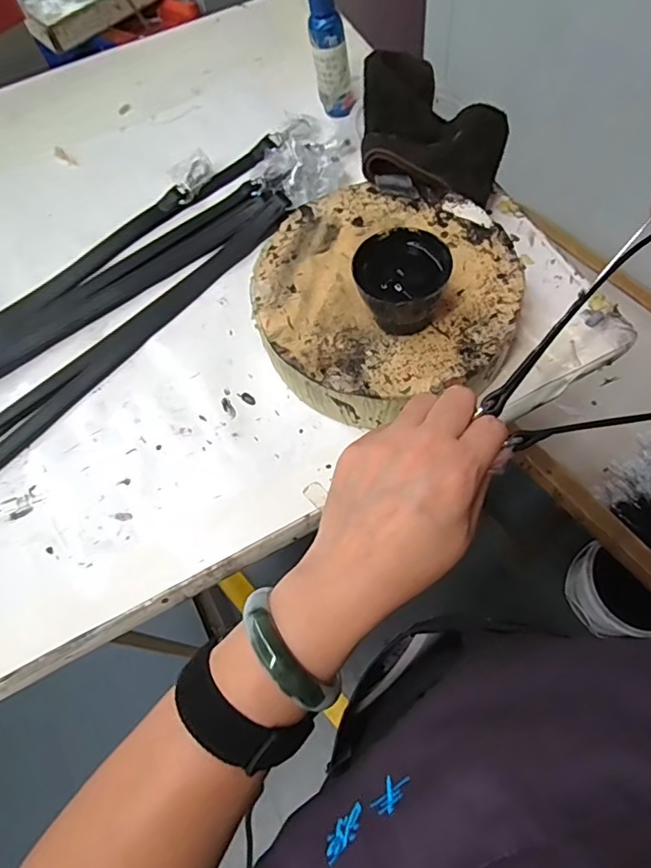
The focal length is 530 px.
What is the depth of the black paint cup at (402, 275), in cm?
36.6
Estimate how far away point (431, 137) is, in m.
0.429
